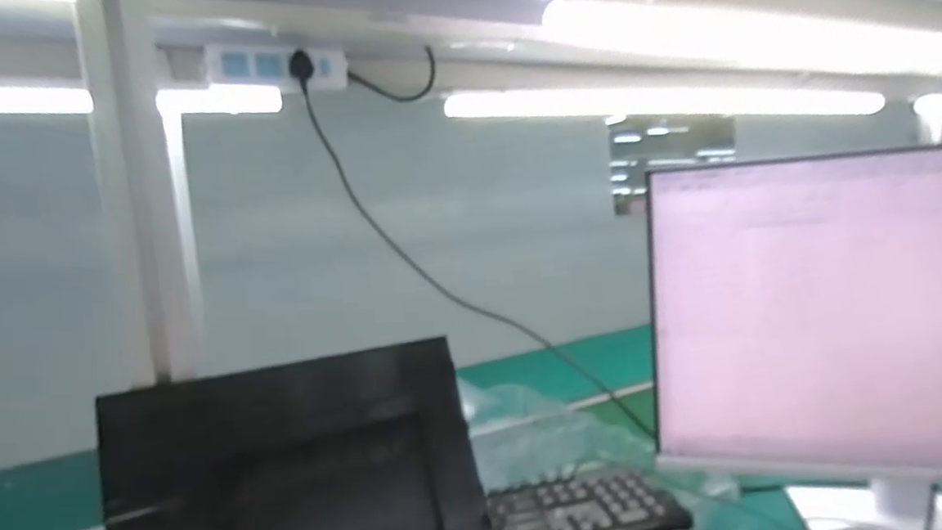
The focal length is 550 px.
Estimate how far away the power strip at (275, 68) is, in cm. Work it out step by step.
Edge pixels: (205, 65), (347, 72)
Physical size ≈ 19.8 cm
Apparent size = √((347 − 205)² + (72 − 65)²) = 142 px
Depth = focal length × physical size / apparent size = 550 × 19.8 / 142 = 76.7 cm
